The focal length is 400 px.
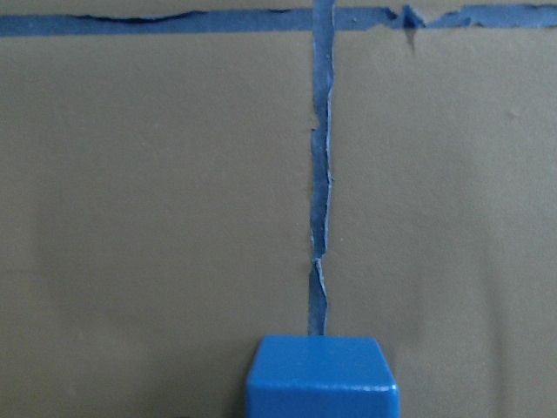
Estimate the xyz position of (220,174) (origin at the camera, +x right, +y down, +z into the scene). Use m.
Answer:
(-0.027, -0.015, 0.181)

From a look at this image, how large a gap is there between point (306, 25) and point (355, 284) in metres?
0.116

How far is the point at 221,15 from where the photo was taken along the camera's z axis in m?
0.180

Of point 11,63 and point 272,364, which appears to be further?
point 11,63

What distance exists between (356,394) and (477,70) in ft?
0.460

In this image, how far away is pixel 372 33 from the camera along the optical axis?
0.575ft

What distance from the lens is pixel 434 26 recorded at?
0.569 ft

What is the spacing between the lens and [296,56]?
0.178 m

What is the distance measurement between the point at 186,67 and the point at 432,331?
0.523 feet

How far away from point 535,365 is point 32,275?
22.9 cm

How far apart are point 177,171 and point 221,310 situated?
6.6cm

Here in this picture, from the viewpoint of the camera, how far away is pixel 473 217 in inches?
6.82

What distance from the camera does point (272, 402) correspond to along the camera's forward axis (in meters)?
0.130

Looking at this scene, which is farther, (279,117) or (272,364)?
(279,117)

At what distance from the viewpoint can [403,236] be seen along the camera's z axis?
176 mm

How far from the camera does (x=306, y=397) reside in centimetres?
12.9

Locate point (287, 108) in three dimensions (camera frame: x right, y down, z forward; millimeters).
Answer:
(4, -44, 178)

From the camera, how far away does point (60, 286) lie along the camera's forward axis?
187mm

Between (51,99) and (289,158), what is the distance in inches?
4.48

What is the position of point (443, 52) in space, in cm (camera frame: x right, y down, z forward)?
(7.1, -6.7, 17.3)
